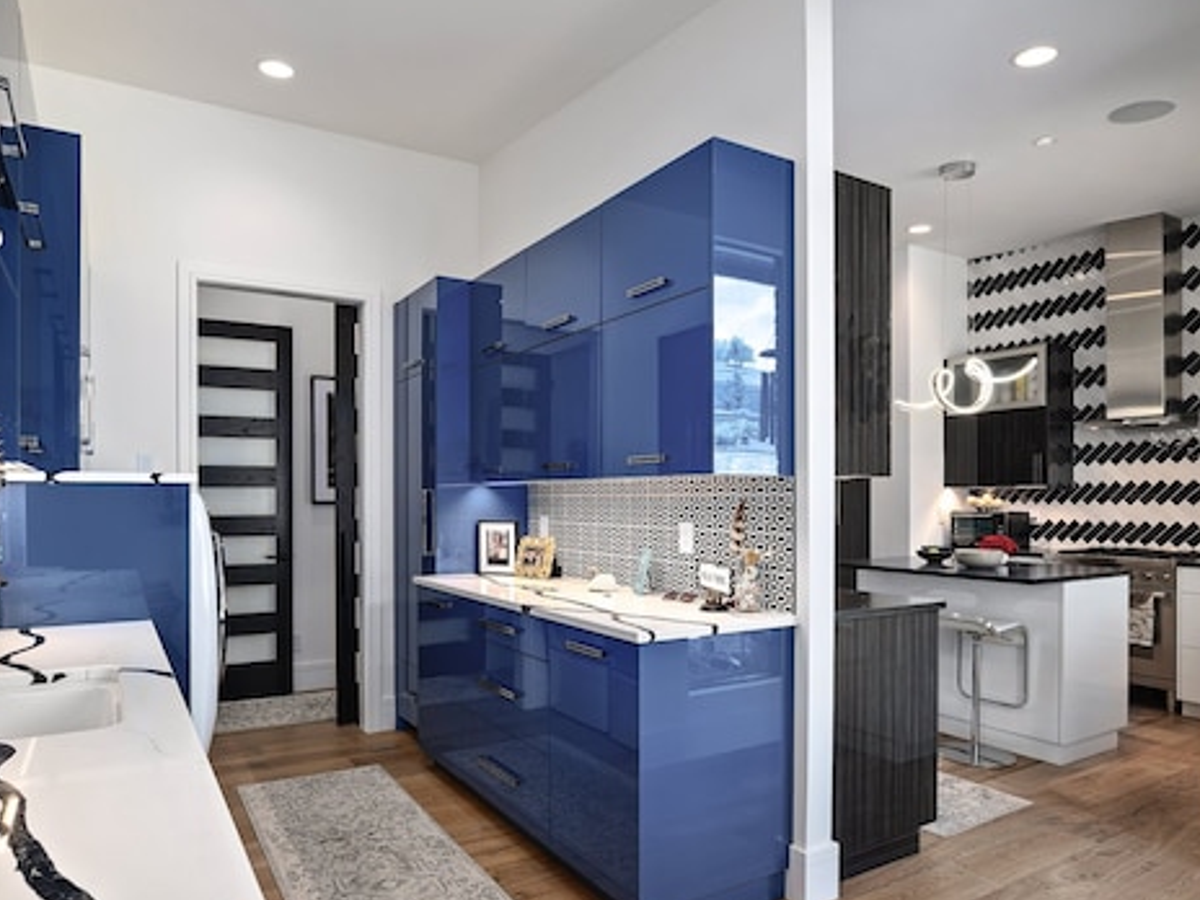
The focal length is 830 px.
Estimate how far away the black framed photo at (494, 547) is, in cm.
410.2
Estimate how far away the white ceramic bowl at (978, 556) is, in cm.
416.8
